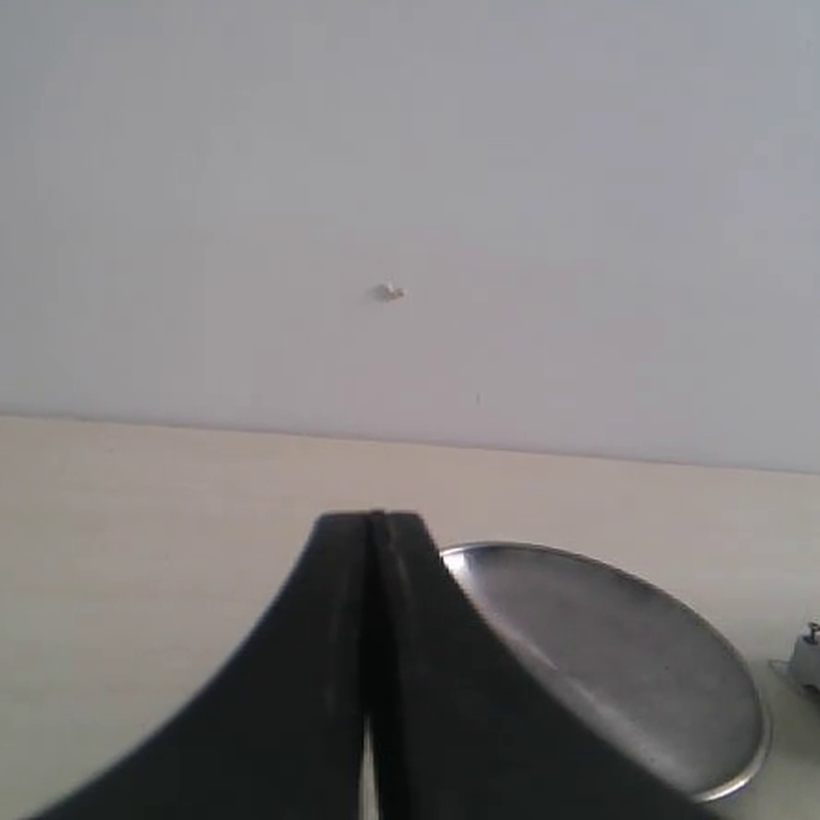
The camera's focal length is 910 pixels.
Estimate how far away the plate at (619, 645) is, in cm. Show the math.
Real size: about 18.3 cm
Edge pixels: (485, 543), (759, 762)
Apparent size = sqrt((759 - 485)^2 + (762 - 543)^2) = 351 px
Distance from the camera = focal length * real size / apparent size = 910 * 18.3 / 351 = 47.4 cm
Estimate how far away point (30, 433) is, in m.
0.65
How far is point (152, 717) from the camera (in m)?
0.42
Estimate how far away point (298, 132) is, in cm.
62.9
